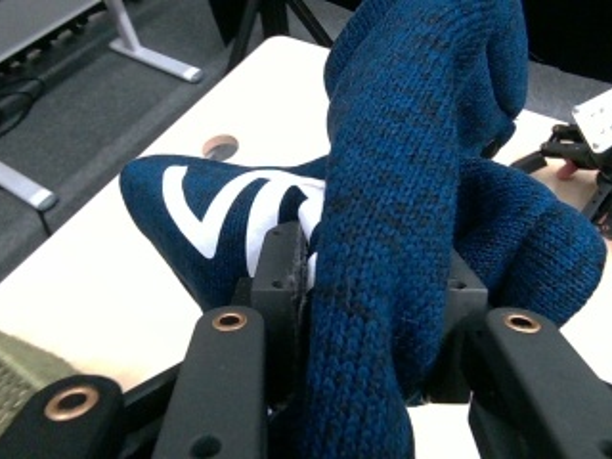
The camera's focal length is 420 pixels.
lens-to-wool near 404,220 distance: 7.3 centimeters.
lens-to-point at 280,150 distance: 52.8 centimeters.
far object the point at 123,119 vs the point at 528,259: The point at 123,119.
